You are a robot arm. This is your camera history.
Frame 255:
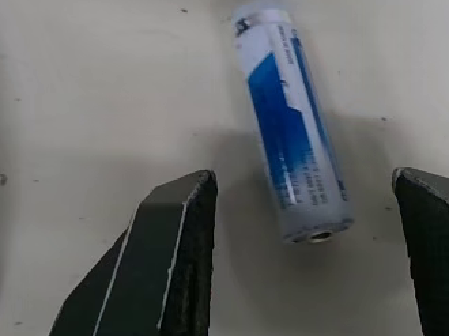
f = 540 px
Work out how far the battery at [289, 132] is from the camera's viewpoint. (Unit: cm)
10.3 centimetres
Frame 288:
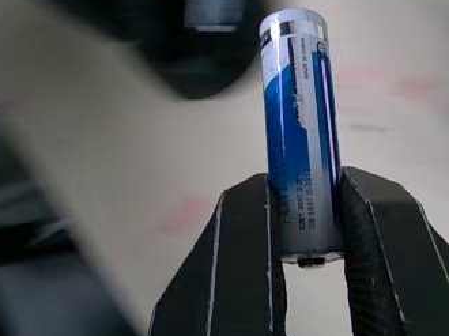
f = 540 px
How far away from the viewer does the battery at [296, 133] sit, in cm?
9.6 centimetres
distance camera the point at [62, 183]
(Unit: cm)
22.5 centimetres
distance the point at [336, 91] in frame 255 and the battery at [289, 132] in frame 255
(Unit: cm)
1.7 centimetres
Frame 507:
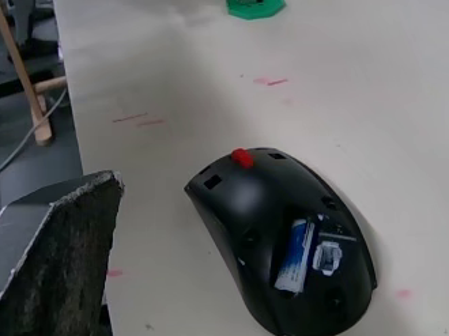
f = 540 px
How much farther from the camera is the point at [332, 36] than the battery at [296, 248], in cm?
17.2 centimetres
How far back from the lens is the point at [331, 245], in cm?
22.5 centimetres
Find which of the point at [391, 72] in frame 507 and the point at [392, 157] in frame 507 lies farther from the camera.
the point at [391, 72] in frame 507
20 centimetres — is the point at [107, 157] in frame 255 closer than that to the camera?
yes
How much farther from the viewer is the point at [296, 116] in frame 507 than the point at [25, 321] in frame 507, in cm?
26.3 centimetres
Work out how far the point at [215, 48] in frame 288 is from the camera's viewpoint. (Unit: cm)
20.6 centimetres
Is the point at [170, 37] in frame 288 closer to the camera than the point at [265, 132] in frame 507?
yes
